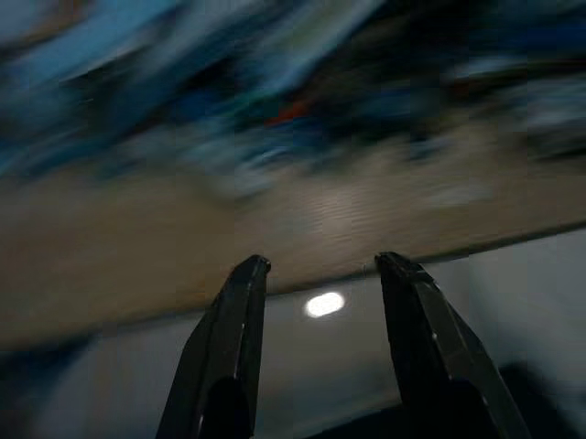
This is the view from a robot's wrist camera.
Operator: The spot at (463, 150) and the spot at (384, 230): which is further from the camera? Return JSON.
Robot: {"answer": "spot at (463, 150)"}
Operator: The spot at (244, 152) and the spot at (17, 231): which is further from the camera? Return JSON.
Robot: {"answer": "spot at (244, 152)"}
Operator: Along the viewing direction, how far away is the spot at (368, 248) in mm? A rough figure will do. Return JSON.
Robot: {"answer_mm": 220}
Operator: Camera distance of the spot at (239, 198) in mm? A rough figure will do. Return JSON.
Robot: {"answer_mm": 247}
